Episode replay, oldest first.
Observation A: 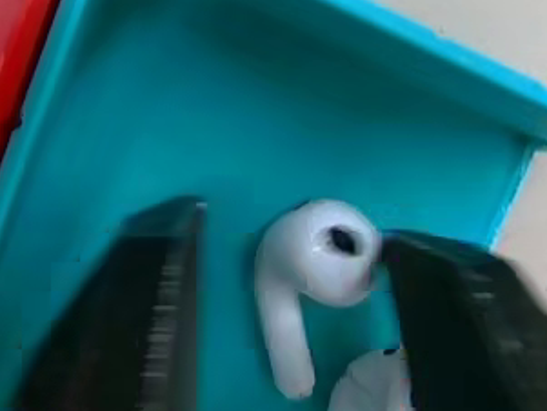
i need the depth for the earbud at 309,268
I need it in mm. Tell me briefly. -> Estimated at 105 mm.
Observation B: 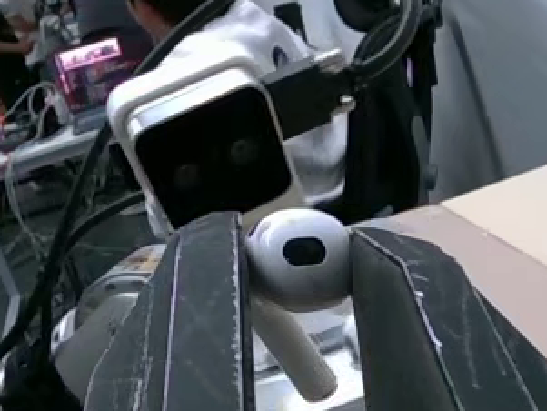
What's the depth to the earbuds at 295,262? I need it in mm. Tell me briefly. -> Its depth is about 102 mm.
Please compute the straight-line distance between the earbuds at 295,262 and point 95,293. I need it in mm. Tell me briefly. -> About 224 mm, straight-line.
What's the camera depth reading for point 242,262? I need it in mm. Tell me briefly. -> Point 242,262 sits about 83 mm away.
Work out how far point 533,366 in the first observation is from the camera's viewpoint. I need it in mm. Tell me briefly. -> Depth: 72 mm.
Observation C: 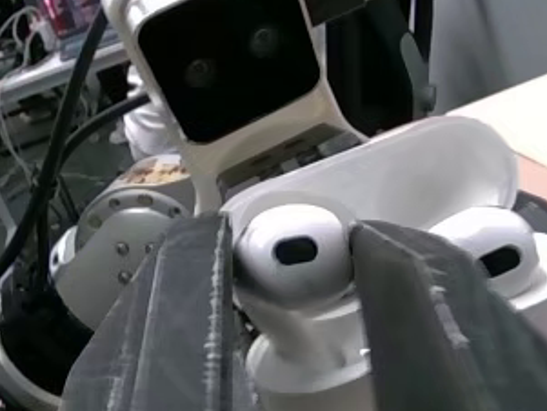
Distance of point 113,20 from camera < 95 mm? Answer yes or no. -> no
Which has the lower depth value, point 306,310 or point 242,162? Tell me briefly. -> That would be point 306,310.
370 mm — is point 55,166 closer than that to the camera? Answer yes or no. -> yes
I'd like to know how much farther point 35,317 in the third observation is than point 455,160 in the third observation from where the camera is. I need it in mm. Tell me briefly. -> Close to 121 mm.
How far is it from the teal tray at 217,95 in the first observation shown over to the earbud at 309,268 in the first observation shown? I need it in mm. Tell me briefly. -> They're about 29 mm apart.
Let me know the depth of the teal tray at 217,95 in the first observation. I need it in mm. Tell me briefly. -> Its depth is about 109 mm.
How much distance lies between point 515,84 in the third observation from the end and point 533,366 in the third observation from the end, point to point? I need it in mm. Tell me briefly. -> Estimated: 31 mm.
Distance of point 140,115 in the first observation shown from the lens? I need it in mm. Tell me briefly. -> 106 mm.
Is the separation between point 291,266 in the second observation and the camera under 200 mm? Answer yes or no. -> yes
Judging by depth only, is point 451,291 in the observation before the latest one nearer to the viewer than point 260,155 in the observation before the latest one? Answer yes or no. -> yes
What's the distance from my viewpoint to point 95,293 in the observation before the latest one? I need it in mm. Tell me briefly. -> That's 308 mm.
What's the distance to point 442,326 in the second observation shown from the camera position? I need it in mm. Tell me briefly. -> Around 70 mm.
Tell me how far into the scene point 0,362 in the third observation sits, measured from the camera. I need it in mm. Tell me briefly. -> The depth is 281 mm.
